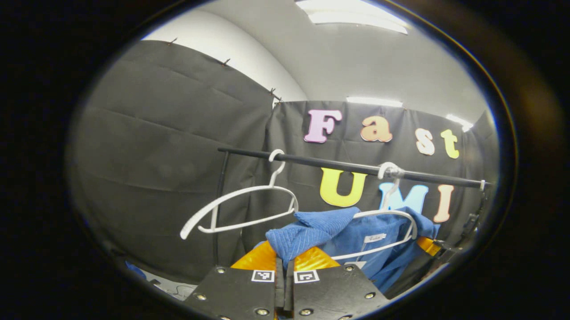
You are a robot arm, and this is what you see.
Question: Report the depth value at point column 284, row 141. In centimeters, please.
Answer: Roughly 120.8 centimeters

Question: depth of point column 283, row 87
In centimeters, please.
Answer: Roughly 186.1 centimeters

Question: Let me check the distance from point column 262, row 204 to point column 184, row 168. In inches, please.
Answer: Roughly 25.9 inches

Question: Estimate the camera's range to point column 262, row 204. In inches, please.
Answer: Roughly 42.2 inches

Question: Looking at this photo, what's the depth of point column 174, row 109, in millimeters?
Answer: Roughly 631 millimeters

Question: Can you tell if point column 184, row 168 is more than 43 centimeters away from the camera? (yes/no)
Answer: Yes

